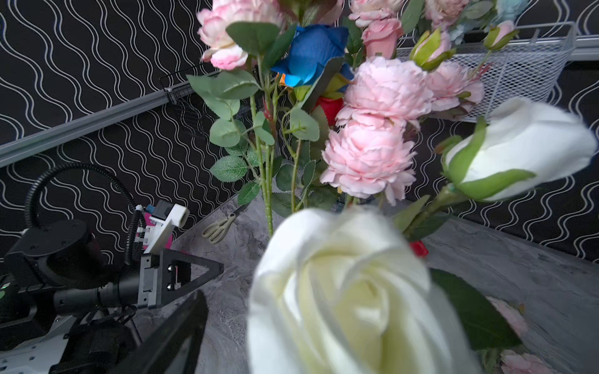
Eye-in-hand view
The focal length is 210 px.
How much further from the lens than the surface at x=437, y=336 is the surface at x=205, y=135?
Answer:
0.671 m
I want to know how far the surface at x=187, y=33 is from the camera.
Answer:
0.609 m
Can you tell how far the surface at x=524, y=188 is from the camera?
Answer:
0.115 m
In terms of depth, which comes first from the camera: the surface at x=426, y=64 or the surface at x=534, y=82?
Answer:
the surface at x=426, y=64
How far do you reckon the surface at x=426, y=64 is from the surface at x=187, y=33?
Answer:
0.669 m
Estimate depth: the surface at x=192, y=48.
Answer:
0.631 m
